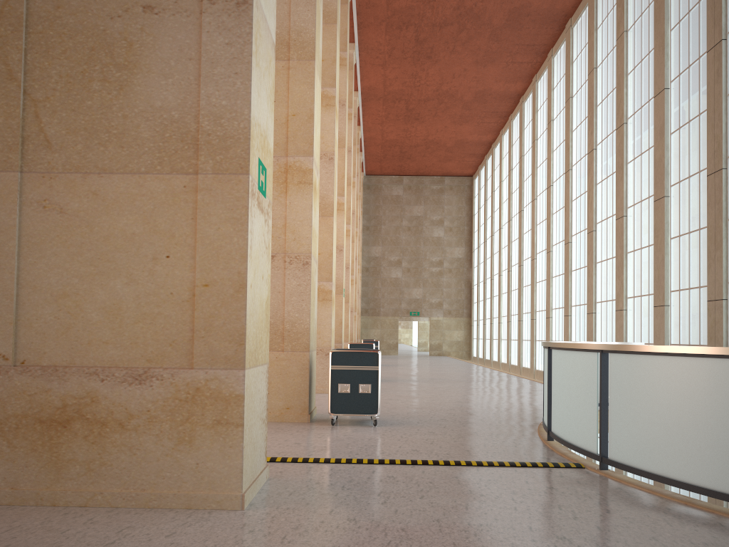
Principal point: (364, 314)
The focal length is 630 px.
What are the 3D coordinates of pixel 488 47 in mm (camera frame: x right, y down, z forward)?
(6642, -14294, 33683)

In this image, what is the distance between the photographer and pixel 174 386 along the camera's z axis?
6.62 metres

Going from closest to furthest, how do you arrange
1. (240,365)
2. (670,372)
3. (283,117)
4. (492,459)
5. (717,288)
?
(240,365)
(670,372)
(492,459)
(283,117)
(717,288)

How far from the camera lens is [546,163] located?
3490cm

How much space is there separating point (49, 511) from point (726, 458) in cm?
709

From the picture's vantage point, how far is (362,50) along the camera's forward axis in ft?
113

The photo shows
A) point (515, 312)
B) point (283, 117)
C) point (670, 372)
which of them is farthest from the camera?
point (515, 312)

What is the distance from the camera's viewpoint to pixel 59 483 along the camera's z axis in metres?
6.61

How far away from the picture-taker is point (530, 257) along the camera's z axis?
38.0 m

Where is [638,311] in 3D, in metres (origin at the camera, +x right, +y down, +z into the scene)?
(9.75, -0.11, 22.39)

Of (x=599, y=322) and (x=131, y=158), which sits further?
(x=599, y=322)

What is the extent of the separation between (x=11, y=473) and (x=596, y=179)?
25.4 m

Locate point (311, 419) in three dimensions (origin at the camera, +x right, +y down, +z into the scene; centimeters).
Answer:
(-113, 224, 1346)

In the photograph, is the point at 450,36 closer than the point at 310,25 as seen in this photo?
No

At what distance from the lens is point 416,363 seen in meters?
42.7

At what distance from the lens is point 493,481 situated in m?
8.05

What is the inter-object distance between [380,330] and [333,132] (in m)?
41.2

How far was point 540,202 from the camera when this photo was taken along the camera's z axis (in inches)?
1418

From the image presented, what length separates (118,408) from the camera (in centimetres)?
663

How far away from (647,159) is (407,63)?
18.2m

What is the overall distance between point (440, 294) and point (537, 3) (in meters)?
33.7

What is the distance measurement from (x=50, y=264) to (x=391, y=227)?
55.0 m

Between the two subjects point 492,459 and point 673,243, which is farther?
point 673,243
